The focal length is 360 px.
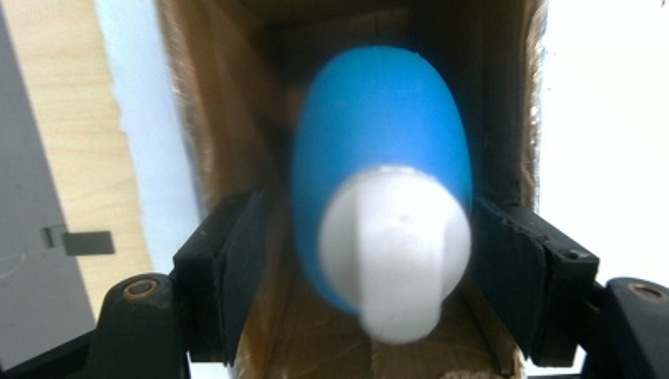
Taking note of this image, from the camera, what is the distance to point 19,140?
958 mm

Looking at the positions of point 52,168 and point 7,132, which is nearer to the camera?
point 52,168

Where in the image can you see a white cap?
[392,248]

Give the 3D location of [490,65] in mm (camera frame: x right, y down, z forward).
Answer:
(50, -40, 116)

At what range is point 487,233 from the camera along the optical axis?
0.087m

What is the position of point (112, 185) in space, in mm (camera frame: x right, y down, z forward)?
(-186, -3, 296)

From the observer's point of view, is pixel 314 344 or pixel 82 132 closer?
pixel 314 344

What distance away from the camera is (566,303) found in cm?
7.0

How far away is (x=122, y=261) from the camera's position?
313 mm

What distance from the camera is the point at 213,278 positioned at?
6.7cm

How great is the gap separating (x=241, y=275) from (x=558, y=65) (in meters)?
0.263

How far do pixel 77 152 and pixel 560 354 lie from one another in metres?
0.344

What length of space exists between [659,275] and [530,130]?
0.279 meters

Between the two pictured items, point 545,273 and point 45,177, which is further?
point 45,177

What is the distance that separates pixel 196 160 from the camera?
10.8 cm

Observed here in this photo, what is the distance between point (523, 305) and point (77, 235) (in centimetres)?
35.5

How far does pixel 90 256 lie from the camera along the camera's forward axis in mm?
315

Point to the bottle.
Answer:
(384, 117)

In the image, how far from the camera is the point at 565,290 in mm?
69
